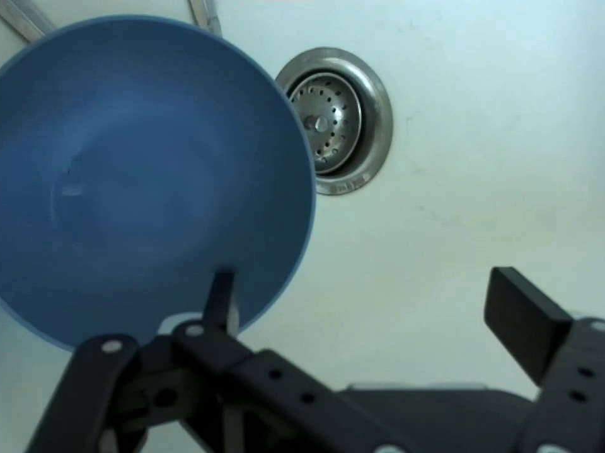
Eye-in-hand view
Operator: What's the camera's distance to the spot at [451, 177]?
[1] 8.4 inches
[2] 4.4 inches
[3] 16.1 inches
[4] 30.6 inches
Robot: [3] 16.1 inches
Operator: If I'm looking through this camera, how far away is the spot at [363, 213]?
[1] 7.6 inches
[2] 15.0 inches
Robot: [2] 15.0 inches
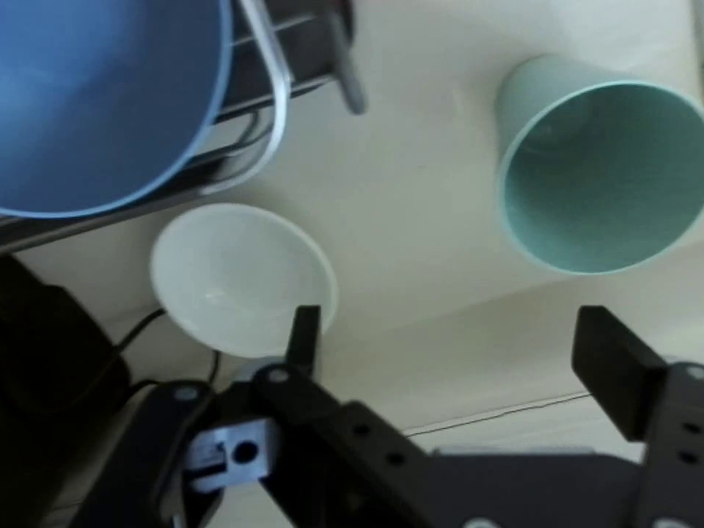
Operator: What's the camera's distance to the spot at [614, 410]?
[1] 3.7 inches
[2] 5.5 inches
Robot: [2] 5.5 inches
Operator: If I'm looking through this camera, how far away is the spot at [26, 86]?
[1] 10.8 inches
[2] 21.2 inches
[3] 15.1 inches
Robot: [1] 10.8 inches
